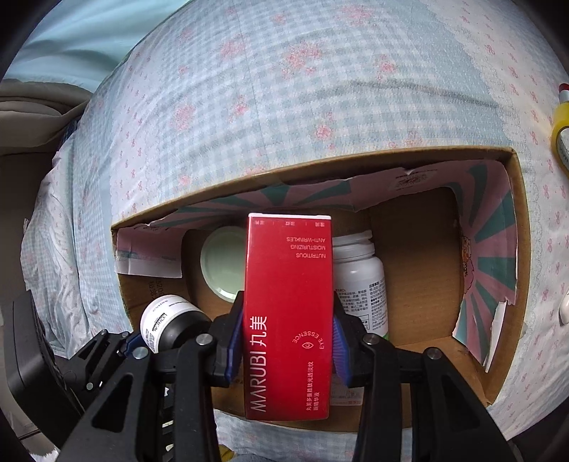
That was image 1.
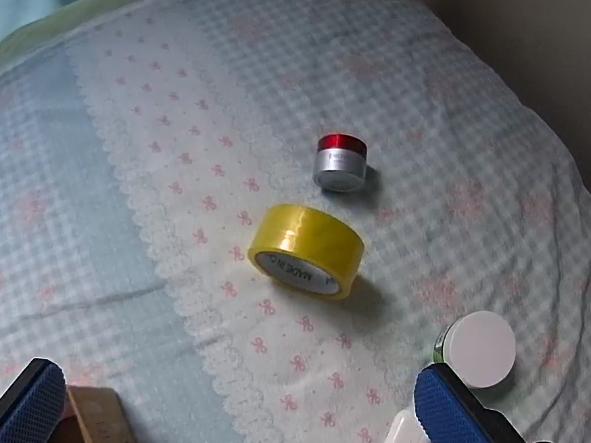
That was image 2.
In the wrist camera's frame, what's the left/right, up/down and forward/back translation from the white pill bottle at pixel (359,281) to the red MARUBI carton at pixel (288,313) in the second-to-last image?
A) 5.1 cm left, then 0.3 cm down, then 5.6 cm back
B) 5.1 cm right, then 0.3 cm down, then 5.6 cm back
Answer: A) 5.1 cm left, then 0.3 cm down, then 5.6 cm back
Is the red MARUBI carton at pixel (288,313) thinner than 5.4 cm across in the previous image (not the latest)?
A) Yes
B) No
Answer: A) Yes
